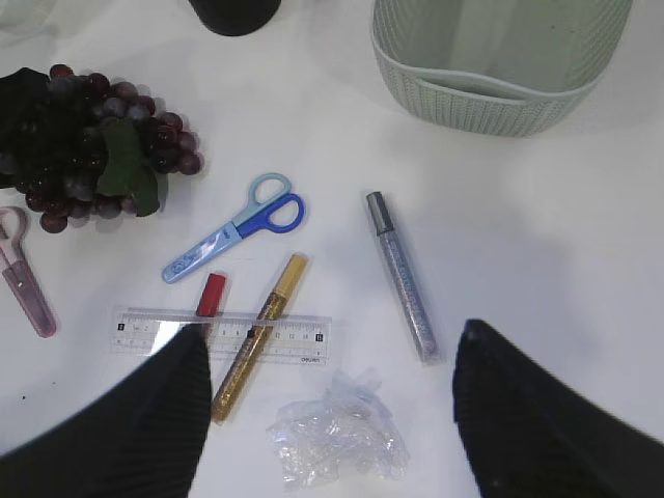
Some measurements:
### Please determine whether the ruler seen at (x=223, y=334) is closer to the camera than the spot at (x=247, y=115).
yes

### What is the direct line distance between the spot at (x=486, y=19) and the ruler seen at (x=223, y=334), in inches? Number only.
12.7

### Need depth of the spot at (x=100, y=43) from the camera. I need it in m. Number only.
0.477

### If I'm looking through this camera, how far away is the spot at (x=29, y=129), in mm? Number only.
358

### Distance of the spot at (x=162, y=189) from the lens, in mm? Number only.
424

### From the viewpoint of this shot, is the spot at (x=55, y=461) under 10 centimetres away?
yes

